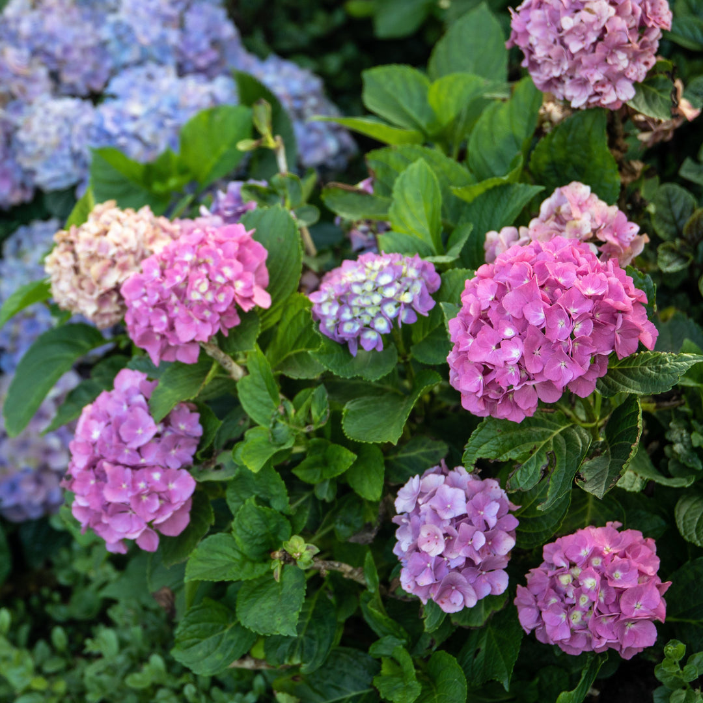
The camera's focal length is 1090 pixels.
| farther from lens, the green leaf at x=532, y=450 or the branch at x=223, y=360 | The branch |
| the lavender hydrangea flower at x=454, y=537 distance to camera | 0.86 m |
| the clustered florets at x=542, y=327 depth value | 0.79 m |
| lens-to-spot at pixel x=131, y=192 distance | 1.30 m |
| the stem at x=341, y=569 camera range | 0.93 m |
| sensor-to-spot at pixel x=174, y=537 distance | 1.01 m |
